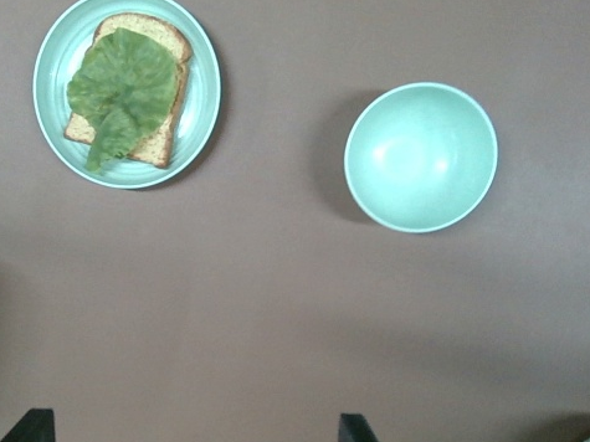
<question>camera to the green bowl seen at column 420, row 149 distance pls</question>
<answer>Approximately 477 mm.</answer>
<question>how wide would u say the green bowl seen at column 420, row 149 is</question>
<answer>136 mm or so.</answer>
